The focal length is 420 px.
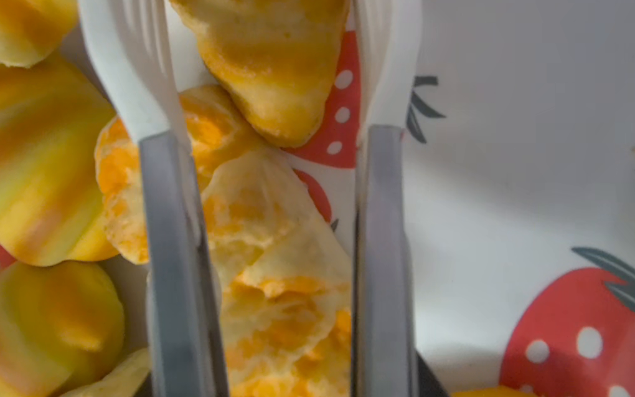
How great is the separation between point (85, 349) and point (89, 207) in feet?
0.170

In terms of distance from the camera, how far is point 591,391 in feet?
0.490

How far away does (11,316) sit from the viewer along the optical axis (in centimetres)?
15.4

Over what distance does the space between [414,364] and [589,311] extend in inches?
4.03

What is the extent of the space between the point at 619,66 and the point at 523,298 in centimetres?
7.5

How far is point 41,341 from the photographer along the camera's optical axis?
0.155 metres

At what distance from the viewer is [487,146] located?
143mm

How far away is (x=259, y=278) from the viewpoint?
0.128m

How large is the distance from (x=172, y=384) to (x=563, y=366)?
0.134 m

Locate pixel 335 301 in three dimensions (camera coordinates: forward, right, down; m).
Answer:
(0.134, 0.005, 0.028)

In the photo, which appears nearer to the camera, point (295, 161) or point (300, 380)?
point (300, 380)

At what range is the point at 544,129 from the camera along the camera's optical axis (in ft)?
0.450

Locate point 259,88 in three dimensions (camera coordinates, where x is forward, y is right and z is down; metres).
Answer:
(0.125, -0.018, -0.032)

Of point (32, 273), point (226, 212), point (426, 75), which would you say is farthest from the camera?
point (32, 273)

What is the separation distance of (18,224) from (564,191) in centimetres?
18.1

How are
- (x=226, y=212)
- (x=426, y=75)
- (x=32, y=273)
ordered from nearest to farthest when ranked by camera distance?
(x=226, y=212), (x=426, y=75), (x=32, y=273)

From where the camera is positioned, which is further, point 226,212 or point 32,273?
point 32,273

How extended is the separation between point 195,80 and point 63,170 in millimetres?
56

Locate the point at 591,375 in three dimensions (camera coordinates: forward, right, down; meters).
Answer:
(0.149, 0.086, 0.051)

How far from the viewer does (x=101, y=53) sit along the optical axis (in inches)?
2.71

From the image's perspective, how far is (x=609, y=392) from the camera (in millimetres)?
146

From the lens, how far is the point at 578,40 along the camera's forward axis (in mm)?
129
